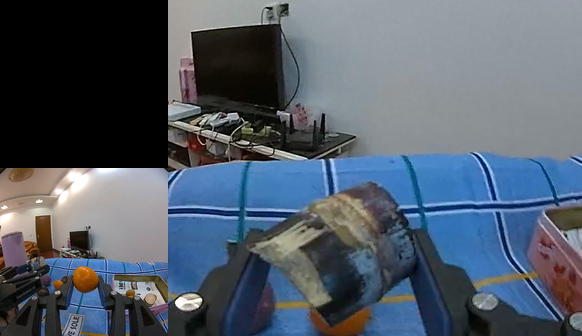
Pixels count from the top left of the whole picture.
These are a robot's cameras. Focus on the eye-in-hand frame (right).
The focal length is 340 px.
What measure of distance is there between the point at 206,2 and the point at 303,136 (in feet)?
4.283

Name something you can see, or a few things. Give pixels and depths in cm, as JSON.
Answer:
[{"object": "tin", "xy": [562, 270], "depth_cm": 23.5}]

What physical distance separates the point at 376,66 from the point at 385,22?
0.200m

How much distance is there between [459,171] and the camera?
331 millimetres

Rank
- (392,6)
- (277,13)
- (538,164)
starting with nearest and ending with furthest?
1. (538,164)
2. (392,6)
3. (277,13)

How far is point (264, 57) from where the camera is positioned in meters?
1.577

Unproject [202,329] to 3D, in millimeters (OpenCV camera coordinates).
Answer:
(-41, 41, 68)

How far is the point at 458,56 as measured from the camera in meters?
1.286

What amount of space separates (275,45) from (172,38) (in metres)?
1.318

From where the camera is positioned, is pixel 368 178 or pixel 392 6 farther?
pixel 392 6

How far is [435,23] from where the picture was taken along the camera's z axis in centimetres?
127.9

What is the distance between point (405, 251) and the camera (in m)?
0.102

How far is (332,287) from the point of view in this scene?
3.47 inches

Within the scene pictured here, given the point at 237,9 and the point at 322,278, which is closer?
the point at 322,278

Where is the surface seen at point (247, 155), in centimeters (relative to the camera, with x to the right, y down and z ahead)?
(-59.7, -5.6, 151.8)

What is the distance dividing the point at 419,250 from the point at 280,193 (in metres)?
0.209

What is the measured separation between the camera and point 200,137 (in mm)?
1683

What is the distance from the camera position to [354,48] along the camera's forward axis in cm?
148.8
